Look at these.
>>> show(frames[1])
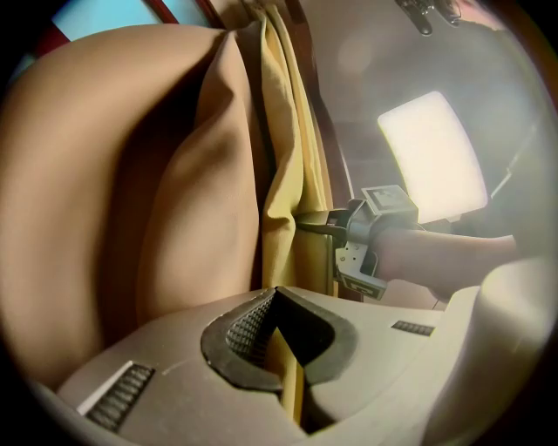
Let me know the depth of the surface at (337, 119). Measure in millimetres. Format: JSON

{"result_mm": 1138}

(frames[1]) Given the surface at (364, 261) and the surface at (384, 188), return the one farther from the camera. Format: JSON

{"result": "surface at (384, 188)"}

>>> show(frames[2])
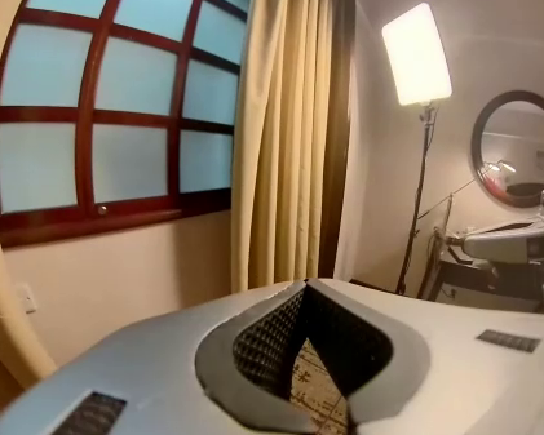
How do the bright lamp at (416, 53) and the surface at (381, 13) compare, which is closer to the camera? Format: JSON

{"result": "bright lamp at (416, 53)"}

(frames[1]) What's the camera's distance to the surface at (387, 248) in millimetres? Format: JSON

{"result_mm": 132}

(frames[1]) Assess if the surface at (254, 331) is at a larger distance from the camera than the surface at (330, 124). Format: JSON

{"result": false}

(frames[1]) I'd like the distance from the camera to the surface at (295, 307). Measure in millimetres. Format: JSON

{"result_mm": 80}

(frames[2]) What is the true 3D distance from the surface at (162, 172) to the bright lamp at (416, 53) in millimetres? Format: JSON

{"result_mm": 1102}

